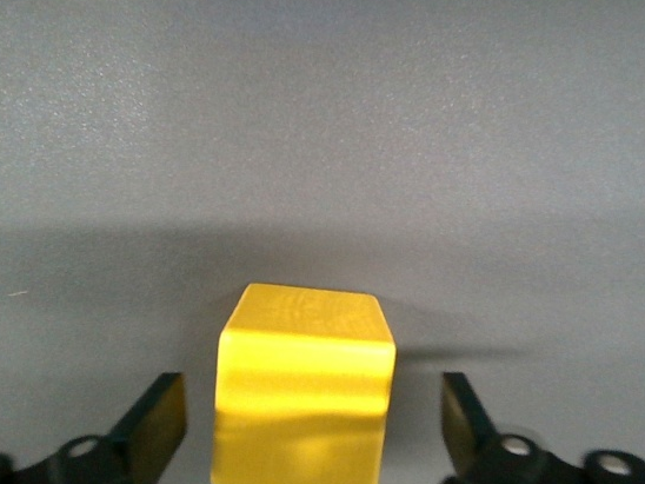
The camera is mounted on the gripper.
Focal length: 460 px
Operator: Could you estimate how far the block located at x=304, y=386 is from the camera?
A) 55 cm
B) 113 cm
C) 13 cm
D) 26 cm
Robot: C
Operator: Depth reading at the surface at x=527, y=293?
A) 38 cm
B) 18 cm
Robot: B
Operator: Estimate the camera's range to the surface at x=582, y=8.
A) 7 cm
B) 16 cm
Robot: B
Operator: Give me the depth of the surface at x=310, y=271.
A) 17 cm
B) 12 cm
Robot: A
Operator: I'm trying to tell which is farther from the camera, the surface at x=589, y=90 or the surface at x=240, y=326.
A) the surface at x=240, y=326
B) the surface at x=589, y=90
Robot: B
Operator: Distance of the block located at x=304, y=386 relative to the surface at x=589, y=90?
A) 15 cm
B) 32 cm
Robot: A
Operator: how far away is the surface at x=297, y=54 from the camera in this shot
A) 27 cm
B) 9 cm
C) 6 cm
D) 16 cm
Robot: D
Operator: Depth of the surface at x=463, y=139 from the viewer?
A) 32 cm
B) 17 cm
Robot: B
